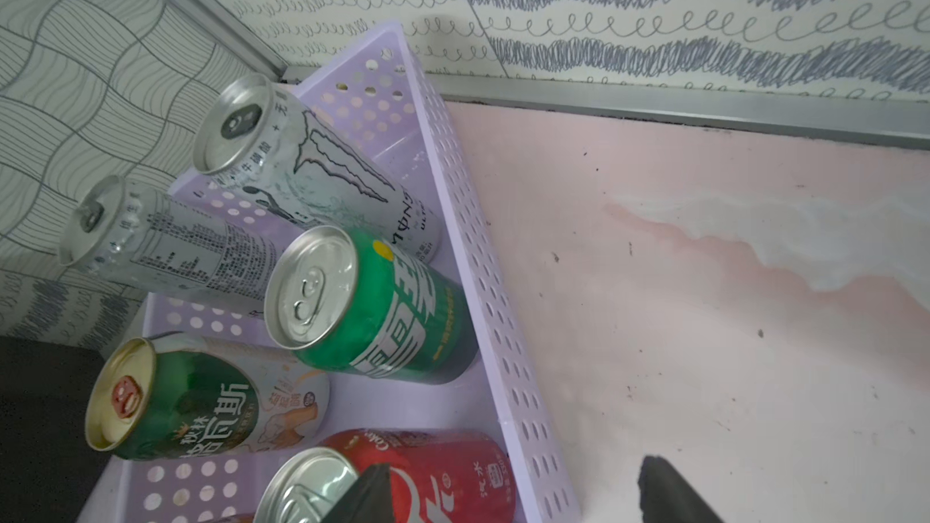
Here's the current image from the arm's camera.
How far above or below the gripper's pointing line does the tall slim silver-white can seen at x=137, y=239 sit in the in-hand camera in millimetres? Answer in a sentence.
Offset is 2 millimeters up.
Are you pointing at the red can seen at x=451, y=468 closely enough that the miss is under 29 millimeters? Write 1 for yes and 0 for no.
0
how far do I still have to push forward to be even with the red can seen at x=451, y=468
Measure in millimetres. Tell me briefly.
51 millimeters or so.
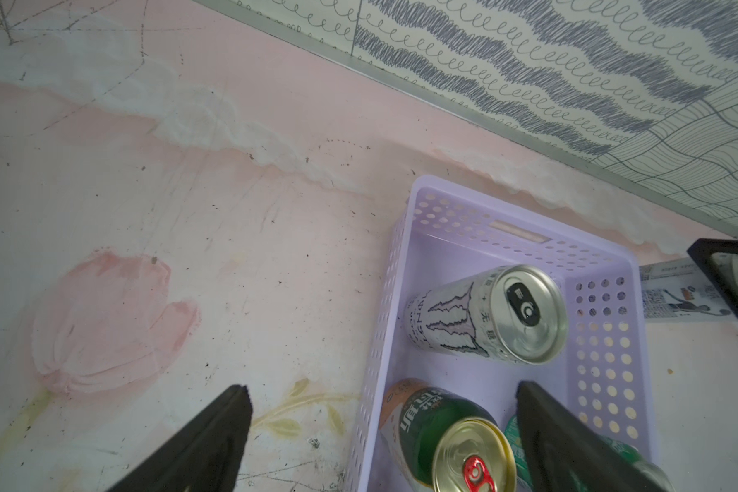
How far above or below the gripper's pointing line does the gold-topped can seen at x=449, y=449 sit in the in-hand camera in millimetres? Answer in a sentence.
Offset is 88 millimeters down.
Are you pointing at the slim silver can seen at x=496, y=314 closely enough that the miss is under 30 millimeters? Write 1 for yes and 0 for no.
0
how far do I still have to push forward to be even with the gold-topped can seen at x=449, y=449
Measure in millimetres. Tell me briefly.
32 millimeters or so.
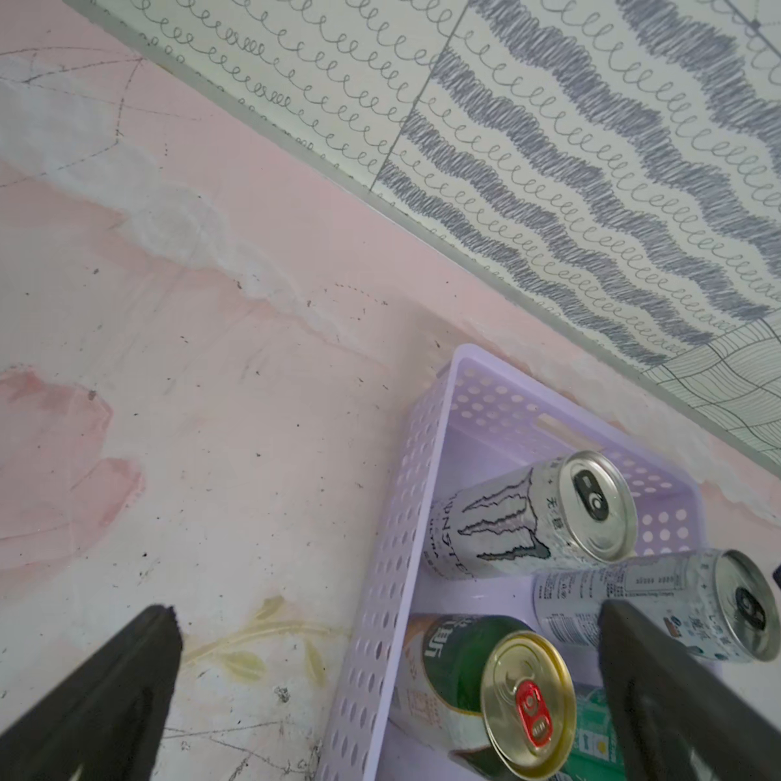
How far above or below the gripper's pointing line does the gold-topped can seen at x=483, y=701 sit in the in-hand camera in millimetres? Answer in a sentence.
Offset is 118 millimeters down.
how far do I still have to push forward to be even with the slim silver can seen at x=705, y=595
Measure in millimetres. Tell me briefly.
105 millimeters or so.
